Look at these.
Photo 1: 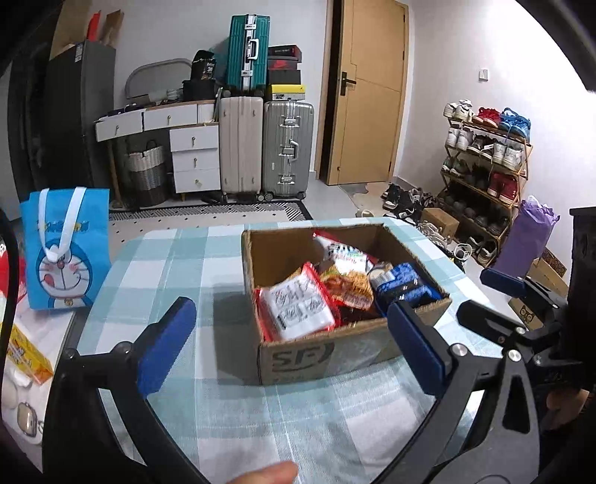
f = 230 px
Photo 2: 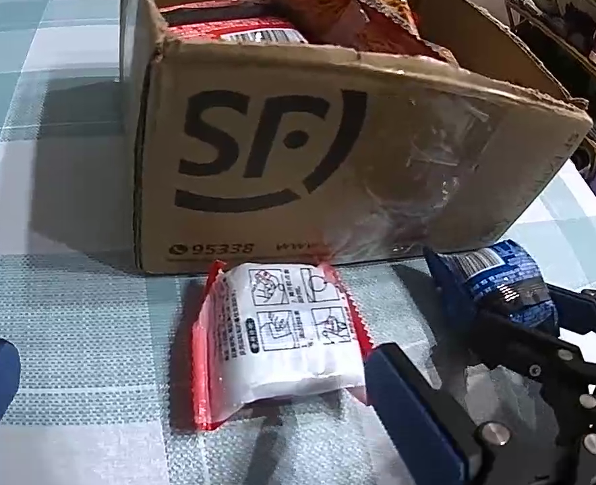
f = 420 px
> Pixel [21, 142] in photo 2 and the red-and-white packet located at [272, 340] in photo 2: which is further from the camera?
Pixel [21, 142] in photo 2.
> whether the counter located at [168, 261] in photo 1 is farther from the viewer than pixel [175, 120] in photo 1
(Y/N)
N
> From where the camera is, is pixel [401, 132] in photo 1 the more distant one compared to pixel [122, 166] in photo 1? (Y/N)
Y
